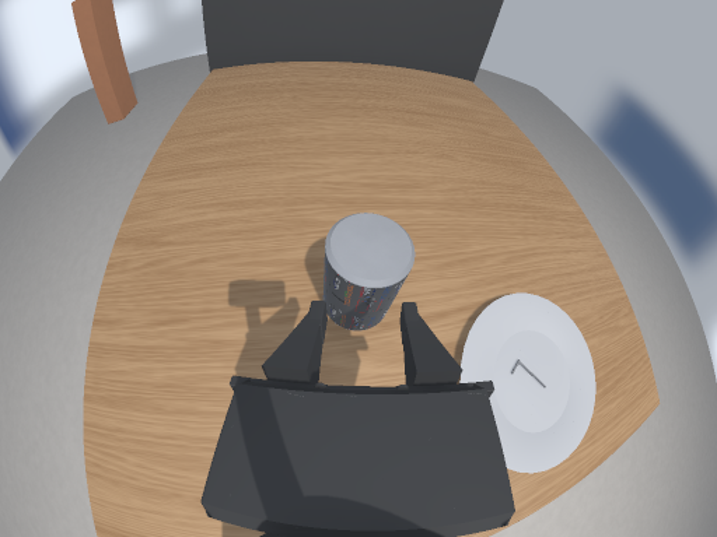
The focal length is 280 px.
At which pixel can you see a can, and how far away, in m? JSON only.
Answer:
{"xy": [364, 269], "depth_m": 0.208}

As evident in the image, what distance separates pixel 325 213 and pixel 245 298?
6.25 inches

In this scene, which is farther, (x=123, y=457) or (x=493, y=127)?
(x=493, y=127)

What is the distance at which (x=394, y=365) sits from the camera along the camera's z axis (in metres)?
0.28

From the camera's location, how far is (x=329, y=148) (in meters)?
0.46

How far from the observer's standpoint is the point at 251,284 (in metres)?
0.31

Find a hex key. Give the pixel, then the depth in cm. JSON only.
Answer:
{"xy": [527, 371], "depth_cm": 28.5}

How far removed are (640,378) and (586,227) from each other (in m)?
0.34

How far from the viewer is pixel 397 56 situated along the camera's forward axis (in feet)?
2.42

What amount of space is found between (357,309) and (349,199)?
20.6 cm

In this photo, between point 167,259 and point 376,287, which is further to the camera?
point 167,259

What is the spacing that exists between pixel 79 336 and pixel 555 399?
1.76 metres

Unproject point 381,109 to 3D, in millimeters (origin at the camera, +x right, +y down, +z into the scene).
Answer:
(53, -362, 563)

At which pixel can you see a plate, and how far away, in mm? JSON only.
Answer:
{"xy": [518, 396], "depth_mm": 269}

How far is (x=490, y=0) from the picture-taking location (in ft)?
1.75

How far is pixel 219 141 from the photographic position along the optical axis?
1.450ft

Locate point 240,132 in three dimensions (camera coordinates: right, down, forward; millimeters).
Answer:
(-230, -265, 463)

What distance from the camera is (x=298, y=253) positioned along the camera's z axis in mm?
337

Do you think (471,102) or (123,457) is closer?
(123,457)

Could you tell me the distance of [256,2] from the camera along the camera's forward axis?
0.50m
